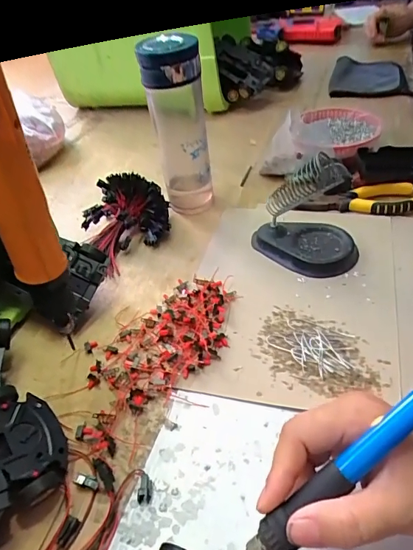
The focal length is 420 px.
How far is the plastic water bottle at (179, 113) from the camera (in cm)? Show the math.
Edge pixels: (165, 33), (186, 215)
True span ~ 22.6 cm
Span in pixels = sqrt((186 - 165)**2 + (215 - 33)**2) = 183 px
Distance from the camera = focal length * true span / span in pixels = 420 * 22.6 / 183 = 51.9 cm
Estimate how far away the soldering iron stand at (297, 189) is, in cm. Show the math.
Edge pixels: (320, 152), (320, 278)
True span ~ 13.4 cm
Span in pixels = 278 - 152 = 126 px
Distance from the camera = focal length * true span / span in pixels = 420 * 13.4 / 126 = 44.7 cm
